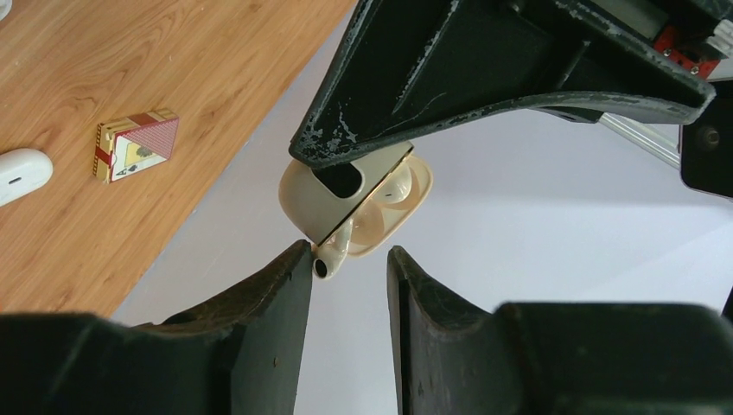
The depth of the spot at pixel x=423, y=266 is 68 centimetres.
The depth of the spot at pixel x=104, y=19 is 31 centimetres.
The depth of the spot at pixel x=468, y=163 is 73 centimetres.
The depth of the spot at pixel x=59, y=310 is 48 centimetres.
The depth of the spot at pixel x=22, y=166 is 30 centimetres.
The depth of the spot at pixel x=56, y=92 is 31 centimetres.
